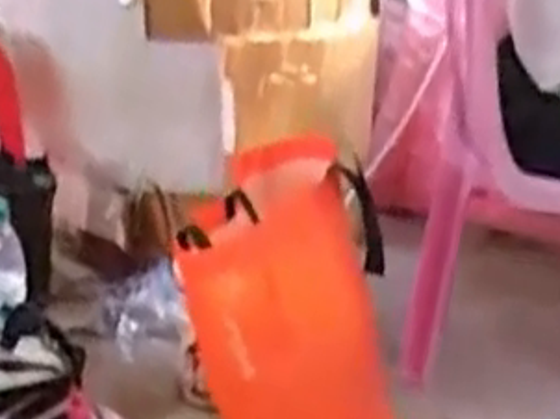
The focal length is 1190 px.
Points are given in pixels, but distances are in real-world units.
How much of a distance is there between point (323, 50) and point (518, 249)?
47.5cm

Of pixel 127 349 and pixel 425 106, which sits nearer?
pixel 127 349

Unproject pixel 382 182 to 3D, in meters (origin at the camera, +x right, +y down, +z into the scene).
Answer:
(0.180, -0.047, 2.072)

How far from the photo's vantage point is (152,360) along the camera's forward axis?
149.6 cm

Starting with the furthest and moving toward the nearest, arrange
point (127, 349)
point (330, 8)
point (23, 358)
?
1. point (330, 8)
2. point (127, 349)
3. point (23, 358)

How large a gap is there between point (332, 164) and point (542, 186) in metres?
0.257

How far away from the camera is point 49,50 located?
176.9 centimetres

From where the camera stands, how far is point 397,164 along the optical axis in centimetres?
199.7

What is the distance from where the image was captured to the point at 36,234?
1597mm

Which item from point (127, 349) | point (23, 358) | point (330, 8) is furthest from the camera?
point (330, 8)

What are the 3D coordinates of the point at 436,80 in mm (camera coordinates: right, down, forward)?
(240, -198, 1804)

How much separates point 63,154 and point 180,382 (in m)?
0.457

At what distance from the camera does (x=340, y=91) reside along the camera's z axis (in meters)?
1.719

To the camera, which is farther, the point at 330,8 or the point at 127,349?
the point at 330,8

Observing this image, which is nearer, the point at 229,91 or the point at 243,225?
the point at 243,225

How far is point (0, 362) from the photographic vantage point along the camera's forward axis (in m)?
1.182

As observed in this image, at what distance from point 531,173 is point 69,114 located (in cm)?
70.8

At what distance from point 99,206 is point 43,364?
1.661 ft

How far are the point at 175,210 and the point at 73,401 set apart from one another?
361 mm

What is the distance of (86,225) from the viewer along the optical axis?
1.705 m

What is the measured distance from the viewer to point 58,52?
5.742ft

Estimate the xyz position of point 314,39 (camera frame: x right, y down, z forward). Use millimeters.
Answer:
(51, -251, 1753)

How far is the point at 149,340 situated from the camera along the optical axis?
1.501 meters
